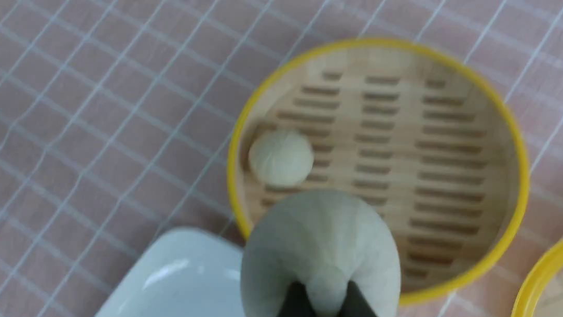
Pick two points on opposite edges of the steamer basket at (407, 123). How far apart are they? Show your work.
Real span ≈ 22.1 cm
Edge pixels: (246, 105), (520, 219)
Span in pixels = sqrt((520 - 246)^2 + (219 - 105)^2) = 297 px
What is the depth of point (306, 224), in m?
0.118
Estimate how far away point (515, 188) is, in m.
0.335
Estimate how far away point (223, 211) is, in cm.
42.5
